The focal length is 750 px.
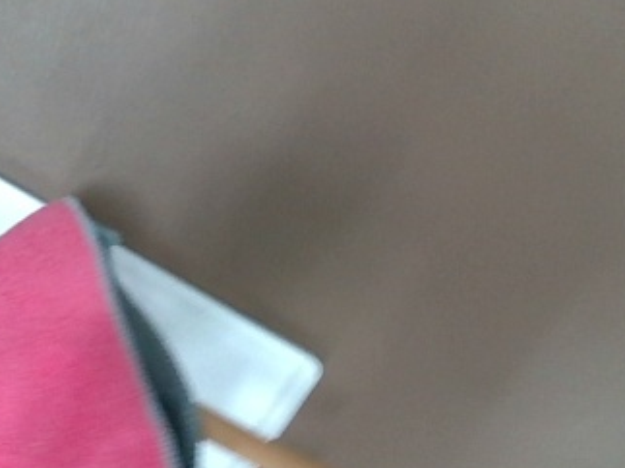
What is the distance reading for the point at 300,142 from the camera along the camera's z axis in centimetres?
42.6

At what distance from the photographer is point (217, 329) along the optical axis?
431 millimetres

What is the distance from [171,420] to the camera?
31.9 cm

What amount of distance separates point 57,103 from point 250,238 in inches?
5.01

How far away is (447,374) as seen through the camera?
481 mm

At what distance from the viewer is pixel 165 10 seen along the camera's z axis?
1.296ft

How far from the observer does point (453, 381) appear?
19.03 inches

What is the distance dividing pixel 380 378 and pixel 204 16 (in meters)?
0.239

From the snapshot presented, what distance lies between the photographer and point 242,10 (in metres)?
0.404

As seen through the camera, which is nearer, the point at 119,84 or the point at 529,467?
the point at 119,84

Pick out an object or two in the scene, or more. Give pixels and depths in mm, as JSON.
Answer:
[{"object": "cloth", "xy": [18, 376], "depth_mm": 293}]

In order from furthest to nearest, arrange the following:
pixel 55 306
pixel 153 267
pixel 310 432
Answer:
pixel 310 432
pixel 153 267
pixel 55 306

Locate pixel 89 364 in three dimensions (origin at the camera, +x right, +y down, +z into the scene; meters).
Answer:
(-0.093, 0.055, 0.306)

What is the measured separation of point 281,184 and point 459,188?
108mm

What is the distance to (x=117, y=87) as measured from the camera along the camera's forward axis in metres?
0.398

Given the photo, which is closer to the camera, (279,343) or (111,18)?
(111,18)

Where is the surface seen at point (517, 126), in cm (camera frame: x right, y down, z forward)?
(12.1, -6.3, 45.4)

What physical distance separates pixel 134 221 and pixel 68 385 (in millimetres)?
134
